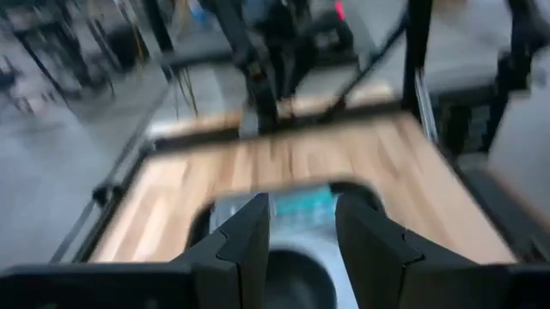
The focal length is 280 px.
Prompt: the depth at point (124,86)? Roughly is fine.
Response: Estimated at 392 centimetres.

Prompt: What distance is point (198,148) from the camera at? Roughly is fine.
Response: Roughly 76 centimetres.

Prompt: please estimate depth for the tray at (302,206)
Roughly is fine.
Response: Around 52 centimetres.

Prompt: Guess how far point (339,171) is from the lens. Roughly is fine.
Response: It's 59 centimetres away.

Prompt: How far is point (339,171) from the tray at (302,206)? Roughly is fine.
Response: 13 centimetres or so.

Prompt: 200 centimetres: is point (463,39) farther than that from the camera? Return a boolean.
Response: True

